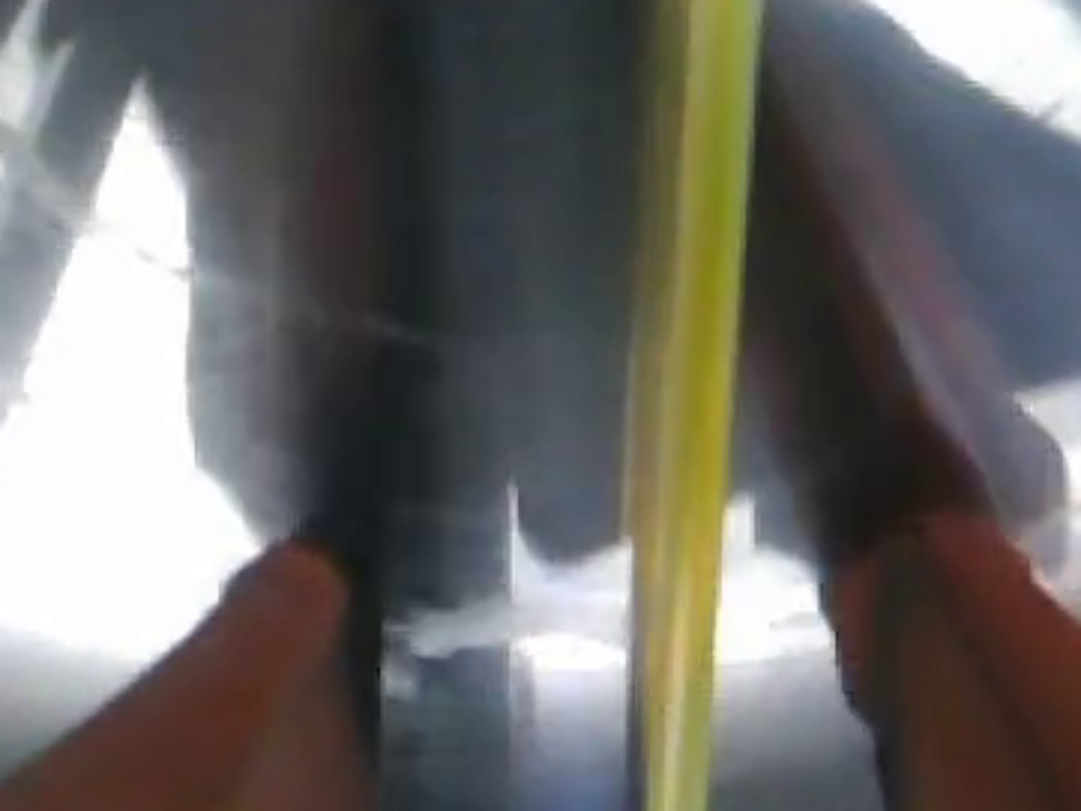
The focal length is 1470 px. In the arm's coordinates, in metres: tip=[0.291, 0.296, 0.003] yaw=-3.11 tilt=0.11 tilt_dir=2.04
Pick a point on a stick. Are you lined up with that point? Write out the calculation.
Stick: at (696, 330)
Spot straight below the gripper: (633, 563)
Error right in the image ≈ 0.003 m
Error up in the image ≈ 0.029 m
Image right, in the arm's axes = (cos(yaw), sin(yaw)) = (cos(-3.11), sin(-3.11)) = (-1.000, -0.032)
Image up, in the arm's axes = (-sin(yaw), cos(yaw)) = (0.032, -1.000)
Move = error right × image right + error up × image up = 0.003 × (-1.000, -0.032) + 0.029 × (0.032, -1.000) = (-0.002, -0.029) m
New position = tip + move = (0.291, 0.296) + (-0.002, -0.029) = (0.289, 0.267) m
Distance to move = √((-0.002)² + (-0.029)²) = 0.029 m
Lined up (within 0.02 m)? 0.029 ≥ 0.02, so no
